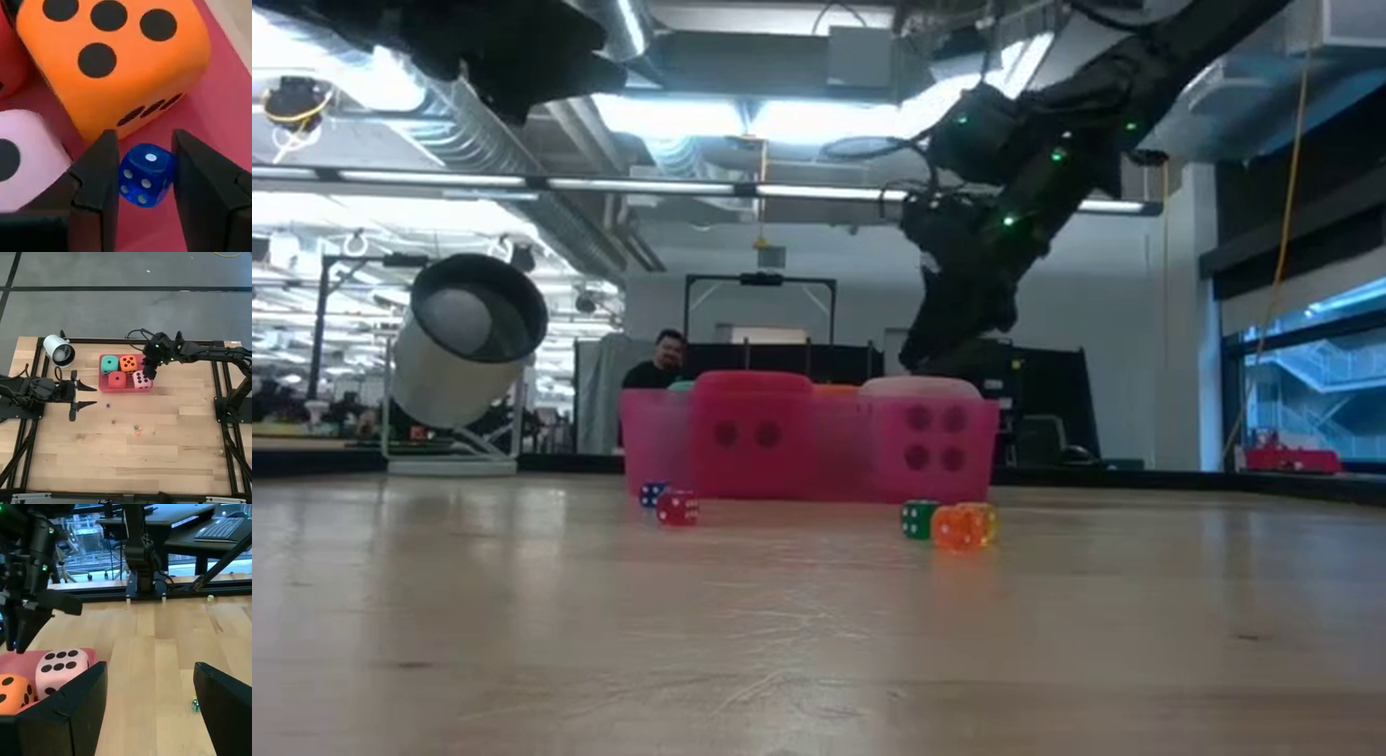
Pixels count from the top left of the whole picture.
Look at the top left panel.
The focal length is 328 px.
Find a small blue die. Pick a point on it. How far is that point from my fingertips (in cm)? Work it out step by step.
Where the fingertips would meet: at (148, 144), depth ≈ 10.9 cm
Small blue die: at (146, 175), depth ≈ 9.8 cm
Forward = object depth − fingertip depth = 9.8 − 10.9 = -1.1 cm
Right of the fingertips ≈ -0.1 cm
Down from the fingertips ≈ 0.8 cm
Straight-line distance = √(forward² + right² + down²) = √((-1.1)² + (-0.1)² + 0.8²) = 1.4 cm
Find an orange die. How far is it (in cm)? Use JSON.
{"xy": [113, 36], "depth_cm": 15.1}
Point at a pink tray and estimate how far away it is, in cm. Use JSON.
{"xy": [238, 136], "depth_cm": 21.1}
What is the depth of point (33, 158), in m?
0.14
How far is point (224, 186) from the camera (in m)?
0.07
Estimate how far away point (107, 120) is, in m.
0.15
